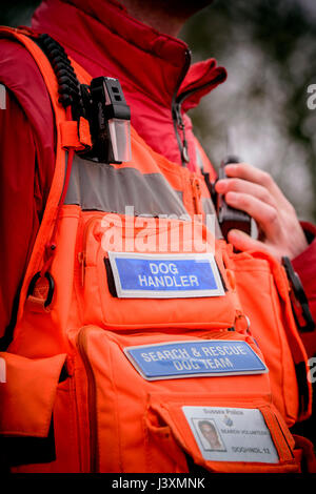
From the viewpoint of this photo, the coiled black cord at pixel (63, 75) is 69.5 centimetres away.
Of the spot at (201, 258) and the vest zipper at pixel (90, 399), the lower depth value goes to the vest zipper at pixel (90, 399).
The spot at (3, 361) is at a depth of 64.1 centimetres.
